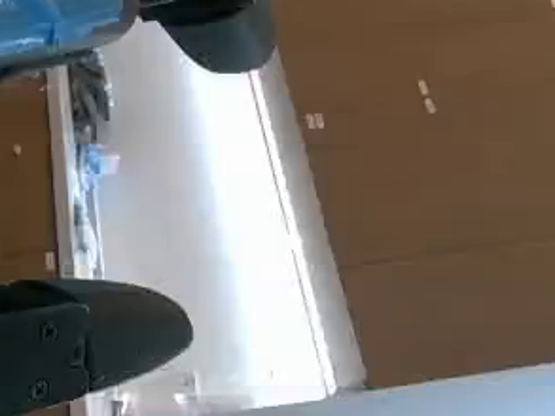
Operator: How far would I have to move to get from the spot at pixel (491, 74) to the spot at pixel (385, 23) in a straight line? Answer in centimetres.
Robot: 33.1 centimetres or so.
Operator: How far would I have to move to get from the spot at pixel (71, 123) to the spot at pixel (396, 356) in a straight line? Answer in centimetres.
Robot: 119.8 centimetres or so.
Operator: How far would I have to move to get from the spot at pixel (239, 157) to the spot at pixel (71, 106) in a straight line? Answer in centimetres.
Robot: 57.2 centimetres or so.
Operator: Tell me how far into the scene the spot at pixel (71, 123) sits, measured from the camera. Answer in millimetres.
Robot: Roughly 2249 millimetres.
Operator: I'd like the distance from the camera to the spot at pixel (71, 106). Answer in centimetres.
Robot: Maybe 232.5 centimetres.
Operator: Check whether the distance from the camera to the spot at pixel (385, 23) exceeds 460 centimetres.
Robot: Nope
